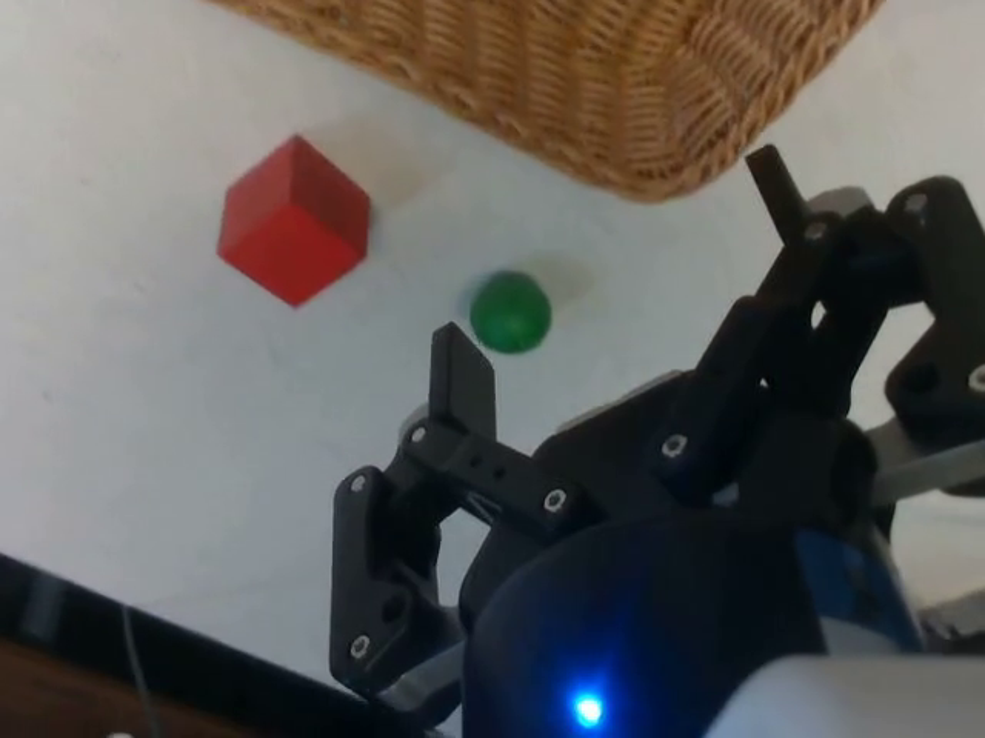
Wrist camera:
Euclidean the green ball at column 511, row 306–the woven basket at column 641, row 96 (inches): 5
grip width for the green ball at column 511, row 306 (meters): 0.04
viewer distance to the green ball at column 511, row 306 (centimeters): 49
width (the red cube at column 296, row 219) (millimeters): 69
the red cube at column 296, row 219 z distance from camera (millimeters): 412
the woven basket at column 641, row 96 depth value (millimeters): 407
